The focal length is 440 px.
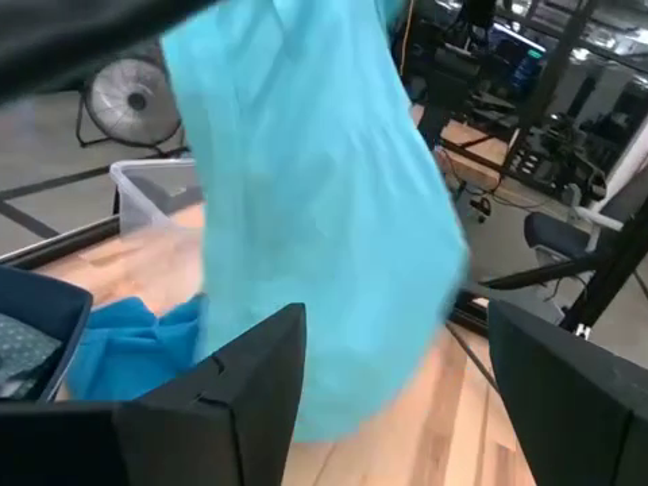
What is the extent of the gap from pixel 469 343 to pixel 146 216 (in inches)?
21.77

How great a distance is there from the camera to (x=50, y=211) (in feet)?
7.290

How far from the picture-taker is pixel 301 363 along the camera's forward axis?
9.7cm

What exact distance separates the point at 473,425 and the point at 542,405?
581mm

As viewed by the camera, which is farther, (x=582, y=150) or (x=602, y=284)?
(x=582, y=150)

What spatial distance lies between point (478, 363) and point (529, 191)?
1.627 meters

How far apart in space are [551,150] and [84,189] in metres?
2.462

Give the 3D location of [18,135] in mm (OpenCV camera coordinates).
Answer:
(-1831, -645, 2784)

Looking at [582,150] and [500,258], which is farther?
[500,258]

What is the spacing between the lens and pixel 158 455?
4.2cm

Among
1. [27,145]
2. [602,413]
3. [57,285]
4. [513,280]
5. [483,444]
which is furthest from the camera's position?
[27,145]

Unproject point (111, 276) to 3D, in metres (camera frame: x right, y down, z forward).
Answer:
(-0.296, 0.047, 0.638)

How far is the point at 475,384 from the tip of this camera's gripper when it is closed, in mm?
630

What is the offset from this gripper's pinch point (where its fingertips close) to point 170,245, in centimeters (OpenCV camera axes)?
(-19.7, -1.8, 41.7)

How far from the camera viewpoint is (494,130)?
233.7 cm

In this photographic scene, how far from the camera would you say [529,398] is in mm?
82

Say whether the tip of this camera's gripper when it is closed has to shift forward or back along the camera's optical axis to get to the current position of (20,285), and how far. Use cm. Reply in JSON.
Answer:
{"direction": "forward", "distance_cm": 29.9}

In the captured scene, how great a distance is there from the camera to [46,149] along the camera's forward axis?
9.000ft

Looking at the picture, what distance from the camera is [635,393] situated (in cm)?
5.9

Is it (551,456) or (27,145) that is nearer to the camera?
(551,456)

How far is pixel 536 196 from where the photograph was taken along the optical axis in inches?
81.09

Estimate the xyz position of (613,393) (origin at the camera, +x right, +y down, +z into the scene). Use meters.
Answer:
(0.042, 0.022, 0.059)

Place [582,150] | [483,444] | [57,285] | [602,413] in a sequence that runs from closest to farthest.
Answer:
[602,413] < [57,285] < [483,444] < [582,150]

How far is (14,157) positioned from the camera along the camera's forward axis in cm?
255.5

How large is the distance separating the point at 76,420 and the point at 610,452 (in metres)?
0.068

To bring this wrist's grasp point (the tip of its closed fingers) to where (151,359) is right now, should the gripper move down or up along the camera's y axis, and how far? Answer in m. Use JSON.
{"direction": "down", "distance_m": 0.111}

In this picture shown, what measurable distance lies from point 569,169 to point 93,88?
2.726 m
